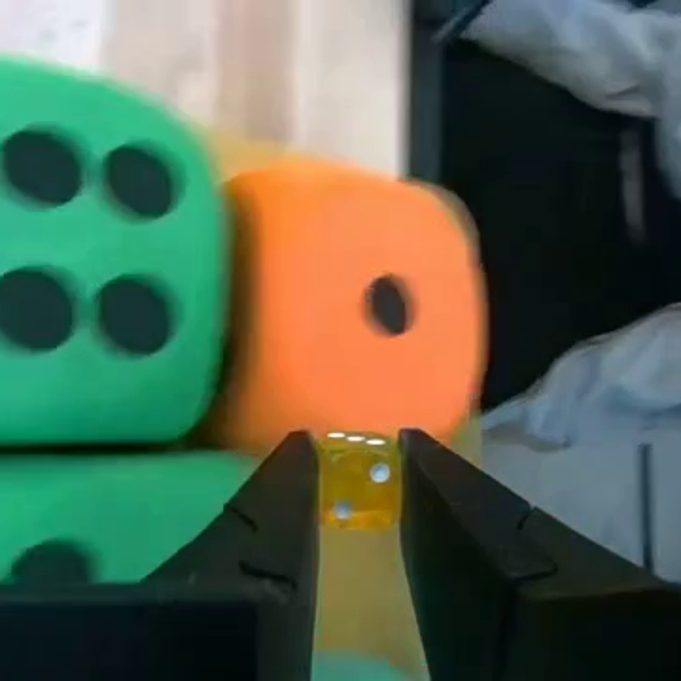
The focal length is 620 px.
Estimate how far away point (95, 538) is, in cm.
12.6
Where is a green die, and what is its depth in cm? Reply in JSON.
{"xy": [10, 284], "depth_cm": 11.4}
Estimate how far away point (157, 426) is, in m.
0.14
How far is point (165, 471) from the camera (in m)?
0.14
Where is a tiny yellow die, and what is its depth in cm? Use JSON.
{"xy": [360, 454], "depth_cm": 10.0}
